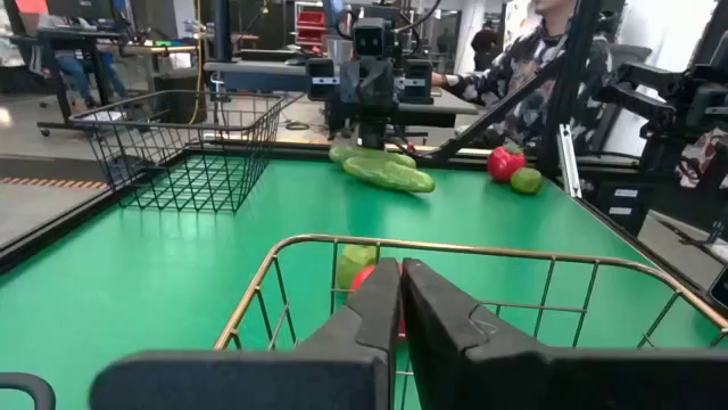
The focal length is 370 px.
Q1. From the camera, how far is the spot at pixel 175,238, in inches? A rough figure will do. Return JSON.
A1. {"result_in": 18}

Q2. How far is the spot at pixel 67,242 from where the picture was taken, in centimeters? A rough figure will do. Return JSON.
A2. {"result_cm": 42}

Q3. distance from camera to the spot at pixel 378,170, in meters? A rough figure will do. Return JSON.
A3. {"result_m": 0.62}

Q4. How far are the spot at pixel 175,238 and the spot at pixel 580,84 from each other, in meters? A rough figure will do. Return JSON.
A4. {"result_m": 0.72}

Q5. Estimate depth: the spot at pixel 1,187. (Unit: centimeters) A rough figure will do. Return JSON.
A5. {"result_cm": 261}

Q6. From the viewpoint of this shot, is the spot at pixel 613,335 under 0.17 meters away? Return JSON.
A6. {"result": false}

